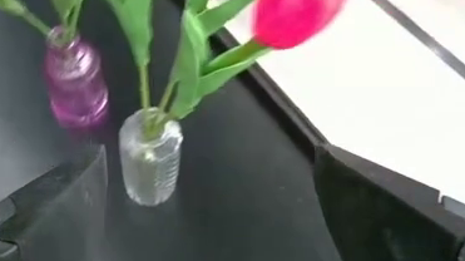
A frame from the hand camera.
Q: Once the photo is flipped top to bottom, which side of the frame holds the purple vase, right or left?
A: Left.
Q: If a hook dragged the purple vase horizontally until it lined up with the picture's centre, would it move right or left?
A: Right.
